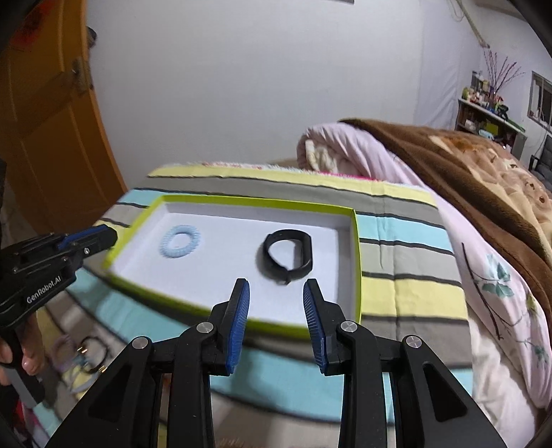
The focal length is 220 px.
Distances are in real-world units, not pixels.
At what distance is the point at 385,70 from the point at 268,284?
1600mm

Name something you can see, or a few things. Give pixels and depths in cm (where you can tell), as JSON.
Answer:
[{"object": "striped cloth", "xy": [411, 291], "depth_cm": 19.1}, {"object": "black wristband", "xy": [289, 260], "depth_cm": 23.9}, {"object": "orange door", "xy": [38, 117]}, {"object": "light blue spiral band", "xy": [180, 241]}]

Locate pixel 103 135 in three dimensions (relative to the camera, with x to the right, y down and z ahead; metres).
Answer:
(-0.756, -0.397, 0.679)

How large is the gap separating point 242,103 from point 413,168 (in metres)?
0.98

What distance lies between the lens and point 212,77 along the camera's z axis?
0.94m

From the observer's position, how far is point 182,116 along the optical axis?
1.04 metres

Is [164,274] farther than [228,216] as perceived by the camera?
No

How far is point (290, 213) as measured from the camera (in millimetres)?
276

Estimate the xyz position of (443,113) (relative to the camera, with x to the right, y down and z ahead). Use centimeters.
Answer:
(152.9, -103.4, 136.6)

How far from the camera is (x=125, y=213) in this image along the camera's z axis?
330mm

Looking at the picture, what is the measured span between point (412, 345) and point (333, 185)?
0.31 meters

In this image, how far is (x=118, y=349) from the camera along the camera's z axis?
155 millimetres

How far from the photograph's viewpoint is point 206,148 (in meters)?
1.21

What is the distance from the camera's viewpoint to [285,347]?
0.17 metres

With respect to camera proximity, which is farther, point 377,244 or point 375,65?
point 375,65

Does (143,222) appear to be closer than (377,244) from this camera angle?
No

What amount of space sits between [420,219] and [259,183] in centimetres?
26.5

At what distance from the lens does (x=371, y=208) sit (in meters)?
0.30
